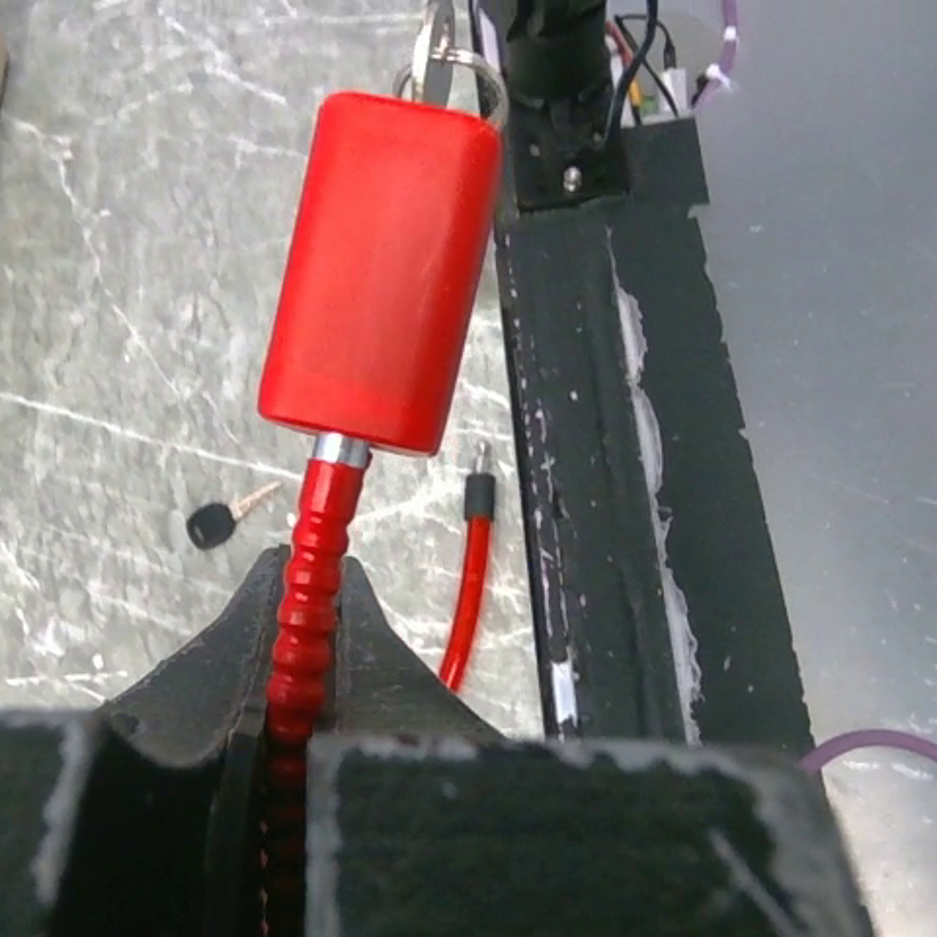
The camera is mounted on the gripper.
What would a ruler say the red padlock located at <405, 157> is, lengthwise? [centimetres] 3.0 centimetres
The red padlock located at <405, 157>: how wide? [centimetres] 1.7 centimetres
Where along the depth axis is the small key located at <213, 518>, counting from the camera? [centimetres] 51.0 centimetres
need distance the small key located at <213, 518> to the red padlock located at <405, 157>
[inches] 17.6 inches
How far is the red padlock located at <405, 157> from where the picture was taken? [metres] 0.075 metres
